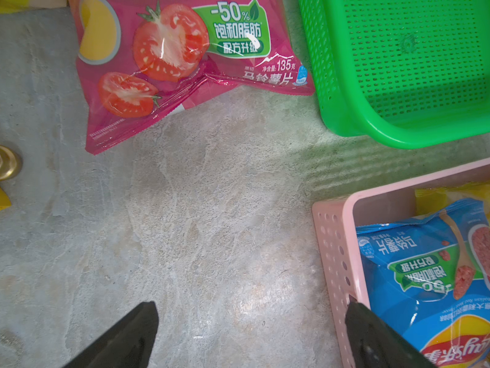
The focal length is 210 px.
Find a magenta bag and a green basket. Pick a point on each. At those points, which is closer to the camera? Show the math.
Magenta bag: at (165, 54), depth ≈ 14.4 cm
Green basket: at (431, 72), depth ≈ 29.9 cm
Depths: 14.4 < 29.9
Closer: magenta bag
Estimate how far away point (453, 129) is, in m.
0.184
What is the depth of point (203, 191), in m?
0.229
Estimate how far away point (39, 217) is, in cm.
19.8
